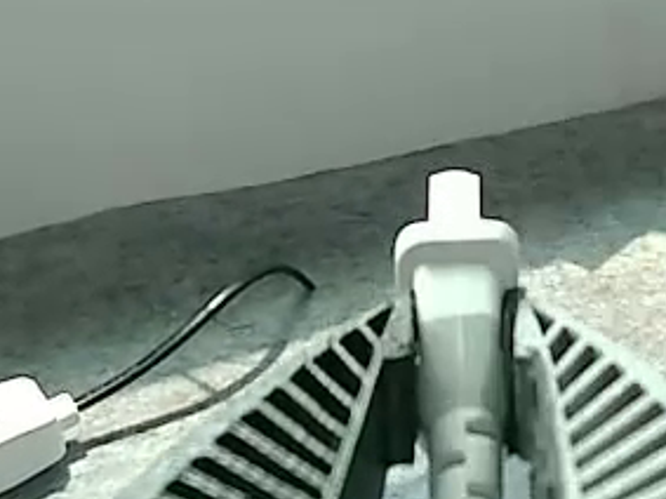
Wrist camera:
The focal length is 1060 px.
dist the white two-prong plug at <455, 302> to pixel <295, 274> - 297 mm
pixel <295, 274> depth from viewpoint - 426 mm
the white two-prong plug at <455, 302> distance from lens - 130 mm
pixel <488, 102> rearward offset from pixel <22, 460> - 217 mm
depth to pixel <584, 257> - 444 mm
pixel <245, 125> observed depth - 505 mm
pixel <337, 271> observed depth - 440 mm
